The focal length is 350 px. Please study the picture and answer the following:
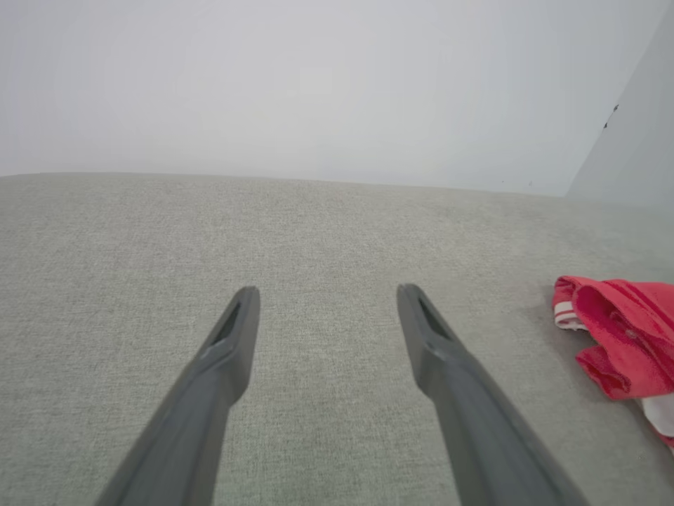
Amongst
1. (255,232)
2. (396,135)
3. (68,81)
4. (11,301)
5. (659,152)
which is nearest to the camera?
(11,301)

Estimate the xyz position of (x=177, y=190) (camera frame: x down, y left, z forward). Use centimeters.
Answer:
(-6.9, 17.4, 37.3)

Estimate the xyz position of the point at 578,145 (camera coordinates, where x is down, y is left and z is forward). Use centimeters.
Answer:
(-22.2, -50.1, 71.0)

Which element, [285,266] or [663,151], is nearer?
[285,266]

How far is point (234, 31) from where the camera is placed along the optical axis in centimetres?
46.2

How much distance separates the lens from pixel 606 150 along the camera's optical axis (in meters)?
0.735

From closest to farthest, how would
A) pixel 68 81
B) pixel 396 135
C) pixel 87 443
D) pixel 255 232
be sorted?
pixel 87 443
pixel 255 232
pixel 68 81
pixel 396 135

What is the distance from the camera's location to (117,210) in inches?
12.87

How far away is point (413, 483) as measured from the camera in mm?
175

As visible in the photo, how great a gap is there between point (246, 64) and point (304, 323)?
1.388ft

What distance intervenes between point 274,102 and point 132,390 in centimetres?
46.2

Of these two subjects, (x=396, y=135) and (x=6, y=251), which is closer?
(x=6, y=251)

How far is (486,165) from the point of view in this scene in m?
0.688

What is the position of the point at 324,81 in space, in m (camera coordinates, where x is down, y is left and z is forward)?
(-0.266, 0.020, 0.527)

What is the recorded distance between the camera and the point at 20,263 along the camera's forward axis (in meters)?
0.254

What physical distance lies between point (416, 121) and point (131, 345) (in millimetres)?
553

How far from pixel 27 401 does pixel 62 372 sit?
20mm

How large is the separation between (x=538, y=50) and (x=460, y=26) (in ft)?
0.526

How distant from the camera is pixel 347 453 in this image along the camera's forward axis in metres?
0.179

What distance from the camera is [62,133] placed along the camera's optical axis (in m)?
0.487

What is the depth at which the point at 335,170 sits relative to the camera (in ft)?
2.034

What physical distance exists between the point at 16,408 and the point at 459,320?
0.894ft

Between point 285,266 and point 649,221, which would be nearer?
point 285,266
